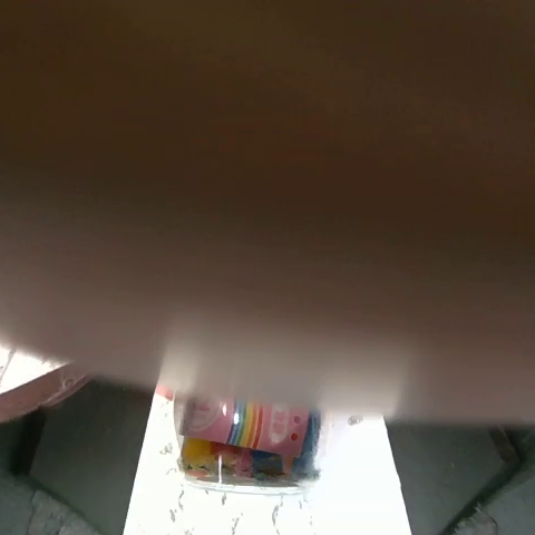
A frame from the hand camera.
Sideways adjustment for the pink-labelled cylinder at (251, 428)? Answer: Left: 0.3 cm
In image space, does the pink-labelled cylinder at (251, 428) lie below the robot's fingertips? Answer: Yes
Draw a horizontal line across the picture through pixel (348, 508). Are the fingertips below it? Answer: No
